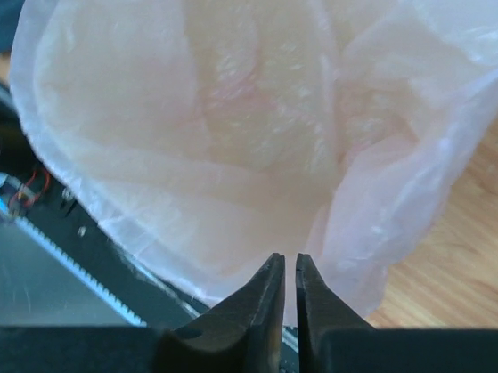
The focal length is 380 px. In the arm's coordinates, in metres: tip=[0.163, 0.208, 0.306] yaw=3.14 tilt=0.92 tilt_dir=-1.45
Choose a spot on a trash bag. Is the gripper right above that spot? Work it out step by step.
Trash bag: pixel (255, 128)
Going straight down, the gripper lands at: (343, 240)
Offset right in the picture ≈ -0.077 m
Offset up in the picture ≈ 0.109 m
Picture right, in the arm's axes = (cos(yaw), sin(yaw)) = (cos(3.14), sin(3.14)) = (-1.000, 0.002)
Picture up, in the arm's axes = (-sin(yaw), cos(yaw)) = (-0.002, -1.000)
Move = offset right * picture right + offset up * picture up = -0.077 * (-1.000, 0.002) + 0.109 * (-0.002, -1.000) = (0.077, -0.109) m
New position = tip + move = (0.163, 0.208) + (0.077, -0.109) = (0.240, 0.099) m
Length of the move = sqrt(0.077^2 + (-0.109)^2) = 0.133 m
Lined up (within 0.02 m)? 0.133 >= 0.02, so no
